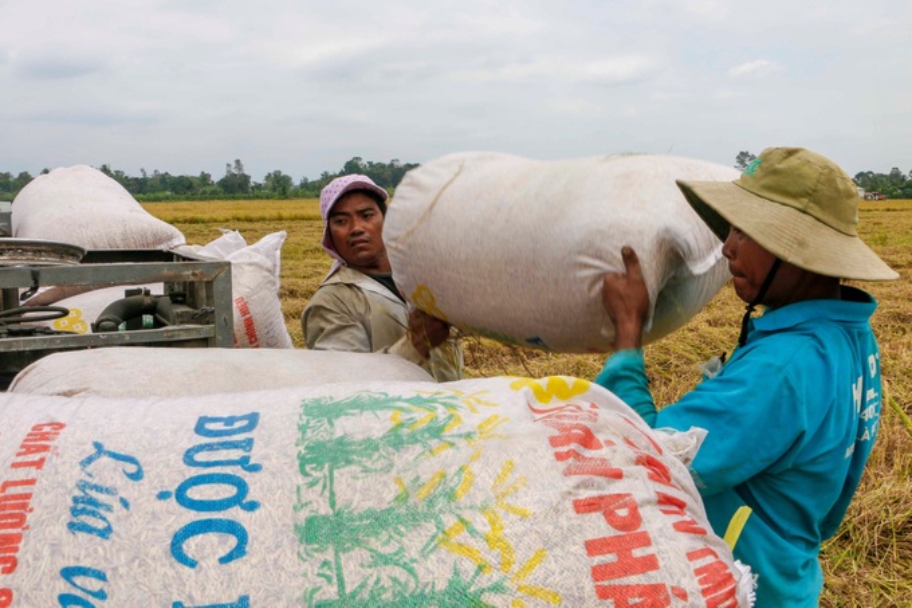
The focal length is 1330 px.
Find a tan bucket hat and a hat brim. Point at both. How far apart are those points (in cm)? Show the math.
Tan bucket hat: pixel (793, 212), depth ≈ 207.4 cm
Hat brim: pixel (783, 231), depth ≈ 205.7 cm
Gap in the image plane ≈ 3.6 cm
Depth gap = 207.4 - 205.7 = 1.7 cm
Total distance = sqrt(gap in the image plane^2 + depth gap^2) = sqrt(3.6^2 + 1.7^2) = 4.0 cm
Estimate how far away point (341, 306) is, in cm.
293.9
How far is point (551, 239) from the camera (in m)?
2.295
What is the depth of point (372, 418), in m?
1.917
